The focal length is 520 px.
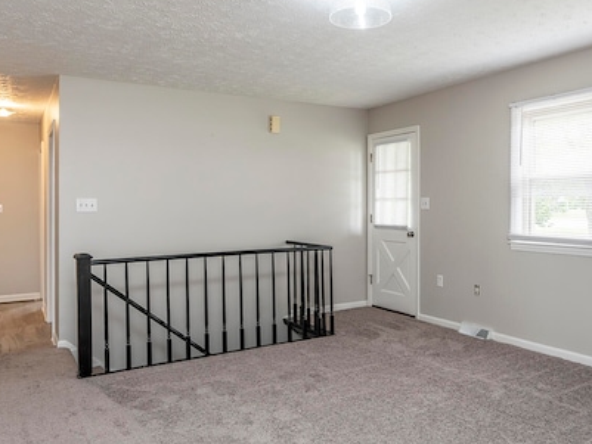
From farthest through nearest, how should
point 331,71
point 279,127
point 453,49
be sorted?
point 279,127 > point 331,71 > point 453,49

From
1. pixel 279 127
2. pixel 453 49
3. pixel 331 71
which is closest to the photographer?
pixel 453 49

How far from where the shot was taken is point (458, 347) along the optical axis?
14.5ft

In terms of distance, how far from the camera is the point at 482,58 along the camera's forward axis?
4022 millimetres

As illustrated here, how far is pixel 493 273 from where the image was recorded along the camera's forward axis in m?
4.66

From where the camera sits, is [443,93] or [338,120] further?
[338,120]

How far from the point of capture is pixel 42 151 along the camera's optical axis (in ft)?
22.9

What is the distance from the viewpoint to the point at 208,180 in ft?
18.2

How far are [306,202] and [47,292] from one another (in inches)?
121

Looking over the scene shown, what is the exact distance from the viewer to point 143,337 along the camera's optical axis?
533cm

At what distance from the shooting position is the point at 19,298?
7.73 metres

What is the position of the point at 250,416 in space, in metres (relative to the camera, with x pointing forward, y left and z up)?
(3.18, 0.26, -1.14)

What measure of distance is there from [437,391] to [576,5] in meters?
2.60

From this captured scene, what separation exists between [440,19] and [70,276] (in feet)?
12.7

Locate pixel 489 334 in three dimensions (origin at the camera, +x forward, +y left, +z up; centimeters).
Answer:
(467, -179, -104)

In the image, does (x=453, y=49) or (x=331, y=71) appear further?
(x=331, y=71)

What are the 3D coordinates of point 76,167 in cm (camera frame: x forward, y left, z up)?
(494, 196, 50)

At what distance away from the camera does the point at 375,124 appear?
20.5 ft

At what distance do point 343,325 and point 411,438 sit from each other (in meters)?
2.70

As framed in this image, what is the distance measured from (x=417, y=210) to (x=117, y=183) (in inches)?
120

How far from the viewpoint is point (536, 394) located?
3.29 m

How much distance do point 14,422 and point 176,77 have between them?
9.83 feet

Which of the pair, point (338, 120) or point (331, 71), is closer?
point (331, 71)
